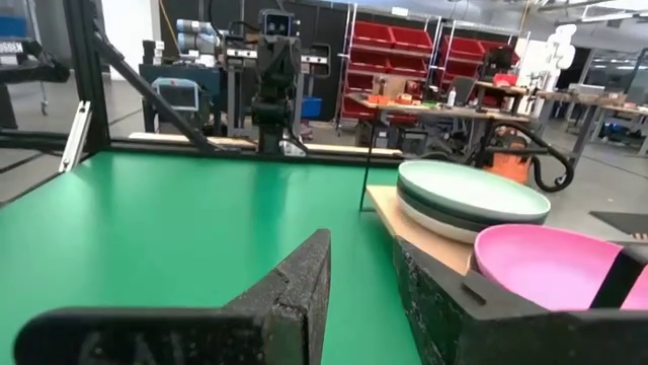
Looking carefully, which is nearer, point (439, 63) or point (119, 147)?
point (119, 147)

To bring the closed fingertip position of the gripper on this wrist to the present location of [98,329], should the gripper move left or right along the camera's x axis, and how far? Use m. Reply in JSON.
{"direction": "left", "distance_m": 0.036}

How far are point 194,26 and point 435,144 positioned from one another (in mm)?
2525

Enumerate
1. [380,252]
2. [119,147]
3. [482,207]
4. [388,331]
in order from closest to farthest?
[388,331] < [482,207] < [380,252] < [119,147]

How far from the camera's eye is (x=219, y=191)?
54.2cm

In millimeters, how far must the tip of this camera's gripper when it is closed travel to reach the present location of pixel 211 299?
251

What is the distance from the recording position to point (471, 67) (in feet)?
11.978

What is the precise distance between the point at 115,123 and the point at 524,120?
3978 millimetres

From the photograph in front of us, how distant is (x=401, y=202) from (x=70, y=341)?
1.338 feet

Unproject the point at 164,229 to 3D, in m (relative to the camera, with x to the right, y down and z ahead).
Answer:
(-0.206, 0.059, 0.415)

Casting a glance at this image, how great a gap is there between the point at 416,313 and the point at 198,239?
36.9 centimetres

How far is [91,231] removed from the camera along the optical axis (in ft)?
1.285

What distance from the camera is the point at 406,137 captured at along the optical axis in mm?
2689

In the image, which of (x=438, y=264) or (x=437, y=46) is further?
(x=437, y=46)

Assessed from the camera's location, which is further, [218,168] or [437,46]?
[437,46]

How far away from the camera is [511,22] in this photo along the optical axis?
4.437 m

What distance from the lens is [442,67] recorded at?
3.586m

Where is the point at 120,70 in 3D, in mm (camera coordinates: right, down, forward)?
(-382, -211, 603)

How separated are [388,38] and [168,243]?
3.511 meters

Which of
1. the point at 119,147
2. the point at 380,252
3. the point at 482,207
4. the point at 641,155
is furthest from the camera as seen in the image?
the point at 641,155

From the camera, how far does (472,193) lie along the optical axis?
16.77 inches

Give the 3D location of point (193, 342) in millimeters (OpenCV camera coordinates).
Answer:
(-15, 18, 36)

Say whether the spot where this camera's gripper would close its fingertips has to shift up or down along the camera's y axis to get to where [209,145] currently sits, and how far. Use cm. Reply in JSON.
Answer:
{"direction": "up", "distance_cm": 9.8}

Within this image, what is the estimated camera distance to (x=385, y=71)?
350.7cm

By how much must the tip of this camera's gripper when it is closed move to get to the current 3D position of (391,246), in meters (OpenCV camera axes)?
(0.078, 0.067, 0.331)

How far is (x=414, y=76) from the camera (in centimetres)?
355.5

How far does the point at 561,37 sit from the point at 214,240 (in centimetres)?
330.6
